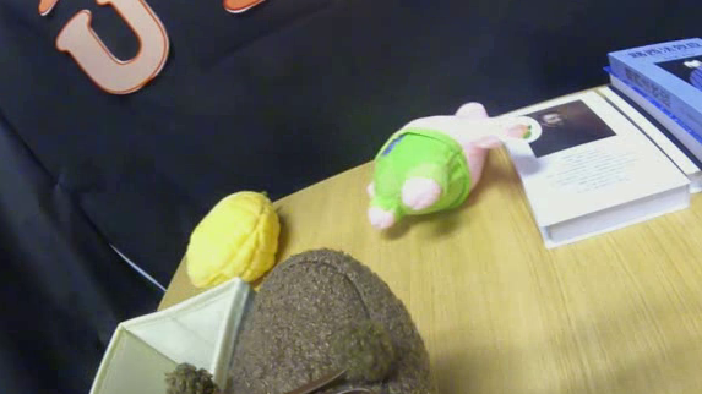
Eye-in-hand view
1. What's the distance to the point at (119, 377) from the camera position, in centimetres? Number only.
31.0
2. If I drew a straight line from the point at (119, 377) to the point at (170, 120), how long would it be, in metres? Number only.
0.665
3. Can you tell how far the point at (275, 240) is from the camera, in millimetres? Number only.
608
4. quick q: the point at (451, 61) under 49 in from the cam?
Yep.
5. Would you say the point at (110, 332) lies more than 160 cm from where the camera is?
Nope.
